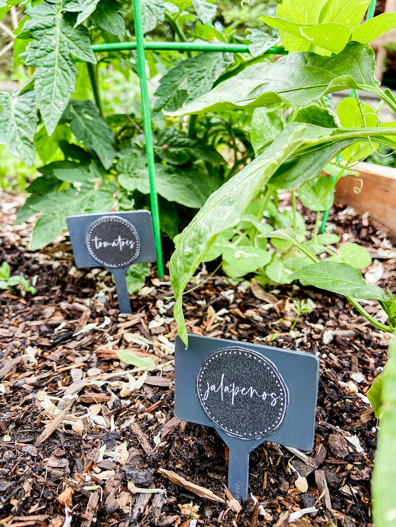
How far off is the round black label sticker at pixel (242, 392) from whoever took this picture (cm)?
approx. 26.2 cm

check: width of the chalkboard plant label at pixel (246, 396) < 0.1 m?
yes

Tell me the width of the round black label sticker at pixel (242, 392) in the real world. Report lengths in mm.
approx. 54 mm

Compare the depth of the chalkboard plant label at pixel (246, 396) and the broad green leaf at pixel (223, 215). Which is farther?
the chalkboard plant label

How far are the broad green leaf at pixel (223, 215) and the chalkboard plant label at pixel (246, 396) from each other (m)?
approx. 0.103 m

